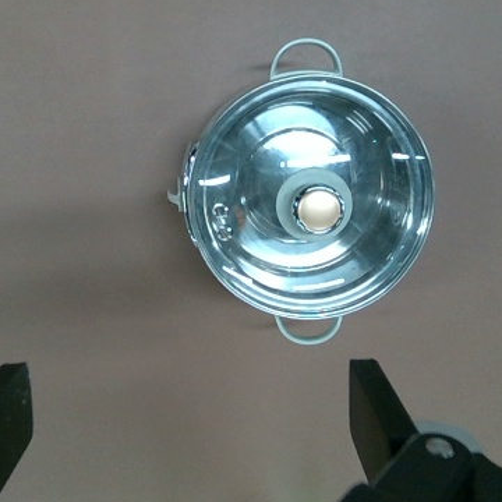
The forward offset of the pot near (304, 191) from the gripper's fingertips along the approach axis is 32.3 cm.
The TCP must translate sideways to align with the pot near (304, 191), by 8.4 cm to the right.
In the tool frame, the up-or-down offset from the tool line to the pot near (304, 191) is 0.6 cm up.
